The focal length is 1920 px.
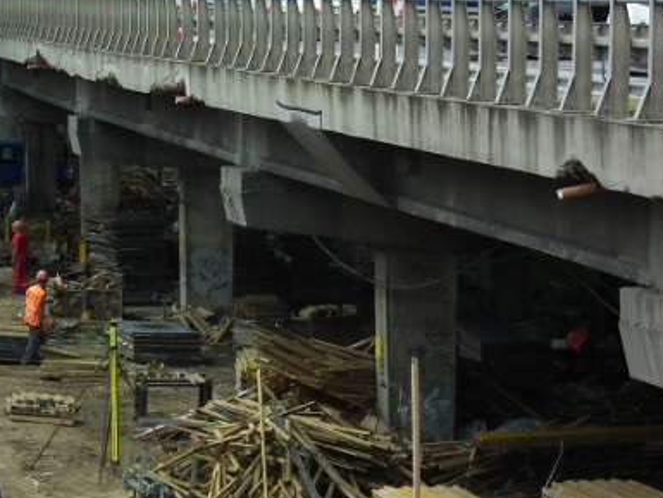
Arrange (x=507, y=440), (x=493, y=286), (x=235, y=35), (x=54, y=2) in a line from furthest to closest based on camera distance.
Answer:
(x=54, y=2) → (x=493, y=286) → (x=235, y=35) → (x=507, y=440)

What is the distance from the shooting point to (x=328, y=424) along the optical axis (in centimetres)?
2277

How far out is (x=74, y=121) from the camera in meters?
43.6

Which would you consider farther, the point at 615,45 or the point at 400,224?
the point at 400,224

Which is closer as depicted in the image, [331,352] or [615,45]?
[615,45]

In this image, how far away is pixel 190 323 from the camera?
35929 mm

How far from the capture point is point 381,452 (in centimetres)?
2233

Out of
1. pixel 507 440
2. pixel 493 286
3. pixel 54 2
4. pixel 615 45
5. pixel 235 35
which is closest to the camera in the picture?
pixel 615 45

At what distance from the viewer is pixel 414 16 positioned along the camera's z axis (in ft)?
66.1

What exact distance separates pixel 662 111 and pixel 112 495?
376 inches

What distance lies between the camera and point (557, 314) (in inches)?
1502

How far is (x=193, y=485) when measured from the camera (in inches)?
845

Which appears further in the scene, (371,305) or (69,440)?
(371,305)

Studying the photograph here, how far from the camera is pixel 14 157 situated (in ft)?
202

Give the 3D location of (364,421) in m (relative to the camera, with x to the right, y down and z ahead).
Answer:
(0.43, 2.26, 25.30)

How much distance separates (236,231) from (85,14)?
18.3 feet

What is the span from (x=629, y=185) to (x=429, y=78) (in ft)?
16.2

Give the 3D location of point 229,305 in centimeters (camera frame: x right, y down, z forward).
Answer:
(-201, 112, 3797)

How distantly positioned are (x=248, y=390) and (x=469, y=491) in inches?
204

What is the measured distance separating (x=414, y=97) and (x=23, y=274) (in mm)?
22013

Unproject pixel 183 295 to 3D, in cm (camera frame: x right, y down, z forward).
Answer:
(-294, 92, 3808)

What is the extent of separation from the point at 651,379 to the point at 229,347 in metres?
19.4

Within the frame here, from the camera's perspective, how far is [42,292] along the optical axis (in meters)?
29.9
